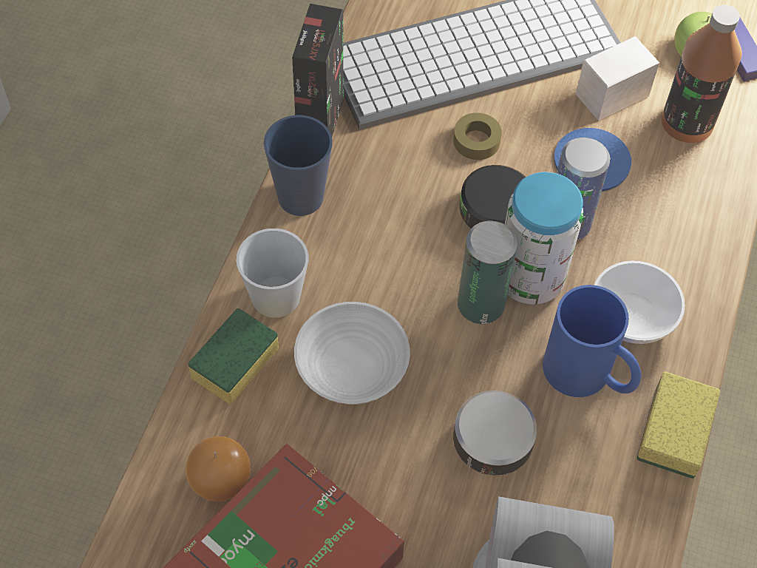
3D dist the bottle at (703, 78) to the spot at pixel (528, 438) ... 0.47 meters
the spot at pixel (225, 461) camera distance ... 1.29 meters
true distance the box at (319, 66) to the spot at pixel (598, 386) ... 0.46 meters
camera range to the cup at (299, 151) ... 1.50 meters
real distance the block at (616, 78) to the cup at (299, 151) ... 0.39 meters
